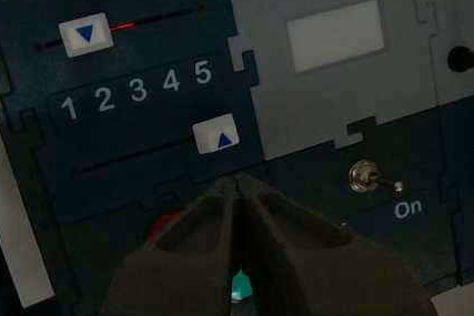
Q: Between the top slider at column 84, row 34 and the bottom slider at column 215, row 138, which has the larger pixel column number, counting from the image's left edge: the top slider at column 84, row 34 or the bottom slider at column 215, row 138?
A: The bottom slider
Q: If pixel rows were numbered from the bottom of the photo upward, which of the bottom slider at column 215, row 138 or the top slider at column 84, row 34 would sit on a lower-numbered row?
A: The bottom slider
Q: Which side edge of the image, left or right, would the top slider at column 84, row 34 reach if pushed sideways along the longest route out?
A: Right
Q: If the items were numbered upward starting from the bottom of the picture, which of the top slider at column 84, row 34 or the bottom slider at column 215, row 138 gets the smaller number?
A: The bottom slider
